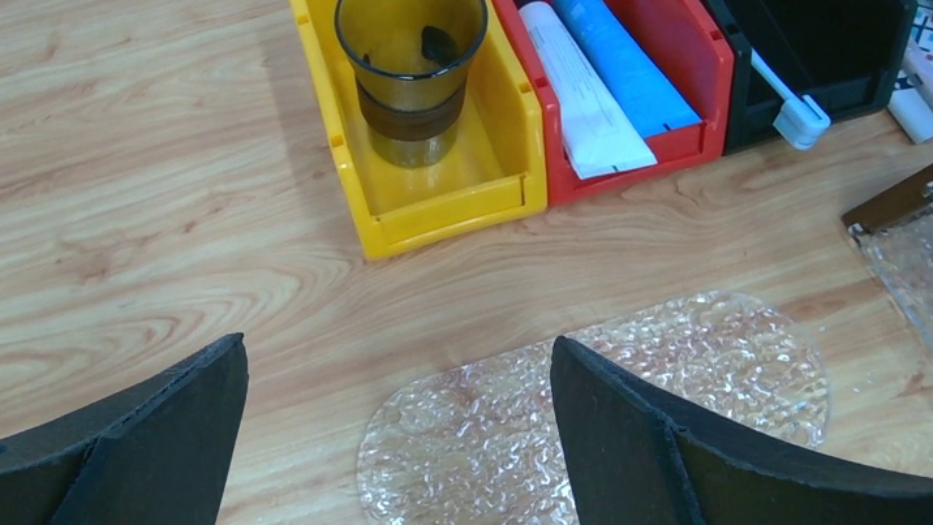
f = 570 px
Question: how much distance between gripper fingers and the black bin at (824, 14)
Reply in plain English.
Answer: The black bin at (824, 14) sits 429 mm from the gripper's fingertips.

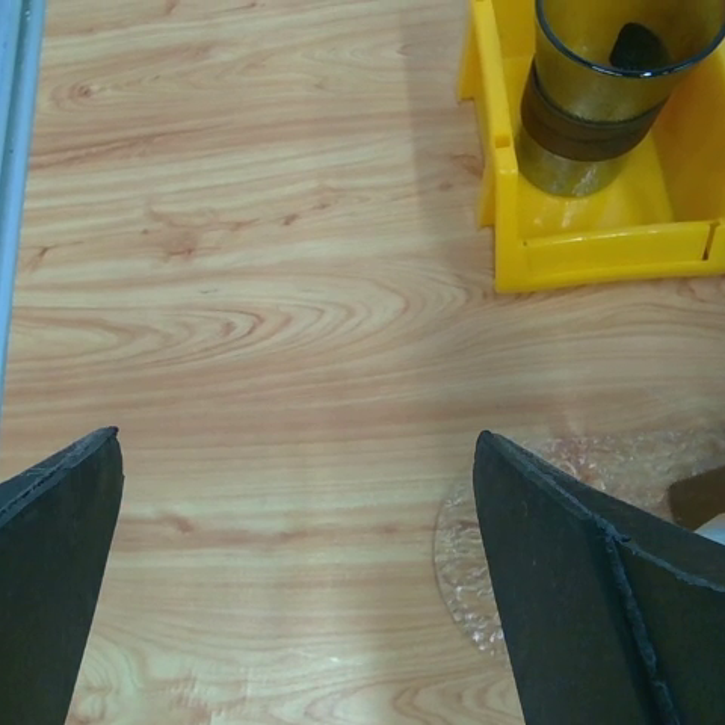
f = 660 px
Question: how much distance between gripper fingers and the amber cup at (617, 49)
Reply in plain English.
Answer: The amber cup at (617, 49) sits 314 mm from the gripper's fingertips.

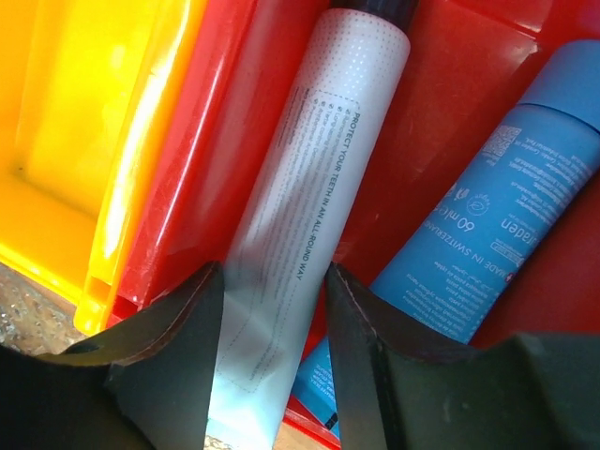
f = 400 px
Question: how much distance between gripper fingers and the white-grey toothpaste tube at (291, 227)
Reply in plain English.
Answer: The white-grey toothpaste tube at (291, 227) sits 35 mm from the gripper's fingertips.

